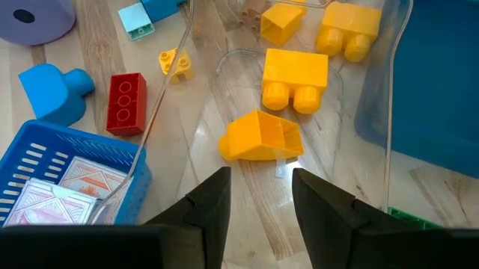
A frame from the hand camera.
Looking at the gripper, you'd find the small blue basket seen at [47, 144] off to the left in this shot.
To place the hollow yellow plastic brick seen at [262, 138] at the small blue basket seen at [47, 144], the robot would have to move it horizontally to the left in the image.
